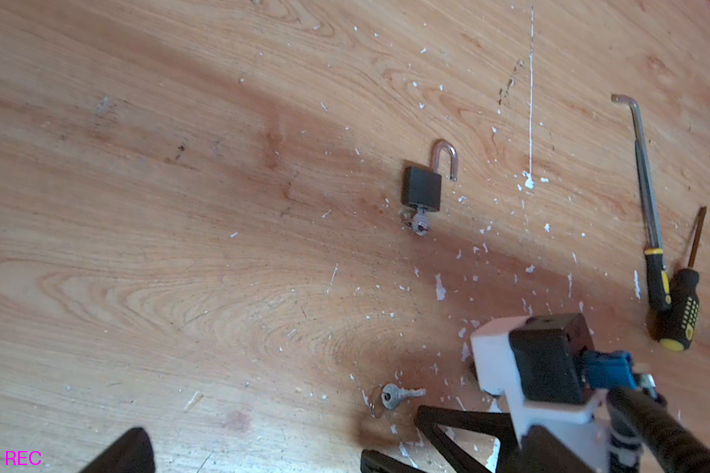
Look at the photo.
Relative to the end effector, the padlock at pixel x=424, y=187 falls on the right.
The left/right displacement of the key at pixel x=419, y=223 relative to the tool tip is 2.8 in to the right.
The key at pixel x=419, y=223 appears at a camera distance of 11.7 in.
